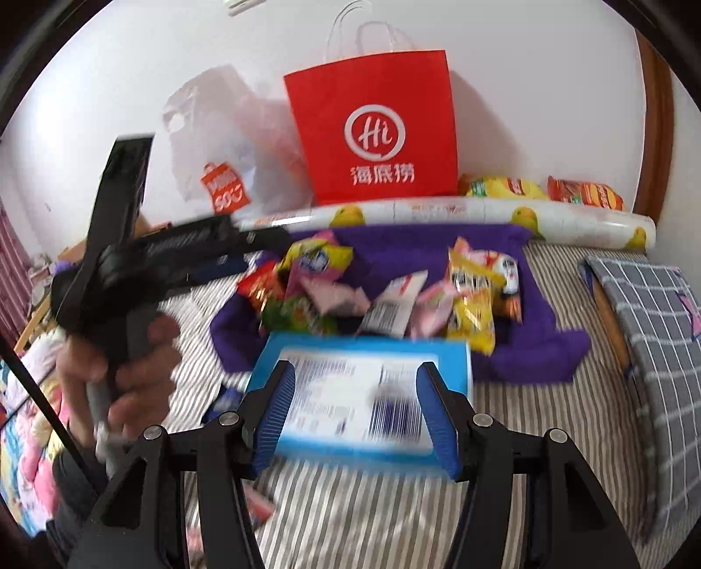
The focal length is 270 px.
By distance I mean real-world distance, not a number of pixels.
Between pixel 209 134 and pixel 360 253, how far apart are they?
0.305 m

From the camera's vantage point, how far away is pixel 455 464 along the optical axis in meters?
0.063

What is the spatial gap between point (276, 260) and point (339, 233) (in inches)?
3.78

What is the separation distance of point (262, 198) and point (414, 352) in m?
0.358

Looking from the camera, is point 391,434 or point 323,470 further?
point 323,470

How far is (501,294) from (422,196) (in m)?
0.208

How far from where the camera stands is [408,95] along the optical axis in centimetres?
27.3

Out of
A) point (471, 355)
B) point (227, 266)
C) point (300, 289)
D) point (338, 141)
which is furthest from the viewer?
point (338, 141)

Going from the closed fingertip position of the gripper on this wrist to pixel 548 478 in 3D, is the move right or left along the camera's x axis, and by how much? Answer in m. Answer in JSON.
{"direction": "right", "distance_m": 0.050}

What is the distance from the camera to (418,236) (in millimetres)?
347

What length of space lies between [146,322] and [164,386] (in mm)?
41

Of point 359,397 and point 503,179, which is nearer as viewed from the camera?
point 359,397

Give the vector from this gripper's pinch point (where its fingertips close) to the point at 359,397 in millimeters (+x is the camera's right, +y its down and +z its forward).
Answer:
(1, 25, 30)

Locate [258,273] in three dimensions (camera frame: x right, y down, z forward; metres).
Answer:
(-0.117, -0.028, 0.307)

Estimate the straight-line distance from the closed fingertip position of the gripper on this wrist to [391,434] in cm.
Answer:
4.7

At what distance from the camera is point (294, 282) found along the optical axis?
275mm

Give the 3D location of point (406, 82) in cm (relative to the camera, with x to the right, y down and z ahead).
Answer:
(6.5, -27.5, 26.0)

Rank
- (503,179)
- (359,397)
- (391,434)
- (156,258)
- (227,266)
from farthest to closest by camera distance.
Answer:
(503,179) → (227,266) → (359,397) → (391,434) → (156,258)

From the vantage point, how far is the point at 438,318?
0.213m

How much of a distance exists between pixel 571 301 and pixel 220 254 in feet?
1.150

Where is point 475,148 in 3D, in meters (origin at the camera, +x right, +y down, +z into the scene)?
(0.215, -0.270, 0.399)

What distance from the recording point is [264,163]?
36.8 centimetres

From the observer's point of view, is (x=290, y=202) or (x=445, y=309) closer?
(x=445, y=309)

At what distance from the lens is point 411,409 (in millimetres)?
146

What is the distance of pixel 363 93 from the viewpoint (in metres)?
0.282

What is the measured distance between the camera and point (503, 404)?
0.617 feet

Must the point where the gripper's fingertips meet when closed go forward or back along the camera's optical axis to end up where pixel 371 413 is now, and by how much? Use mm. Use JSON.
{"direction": "forward", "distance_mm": 21}
